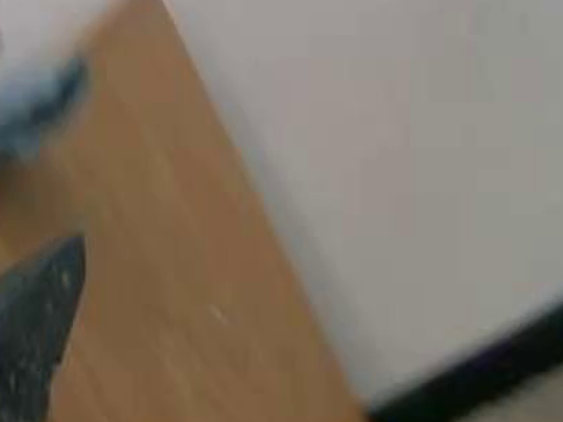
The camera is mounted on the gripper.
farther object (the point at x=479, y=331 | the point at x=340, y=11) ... The point at x=479, y=331
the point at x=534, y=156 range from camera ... 25.6 inches
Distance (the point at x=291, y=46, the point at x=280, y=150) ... 3.1 inches
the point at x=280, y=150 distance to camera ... 25.8 inches
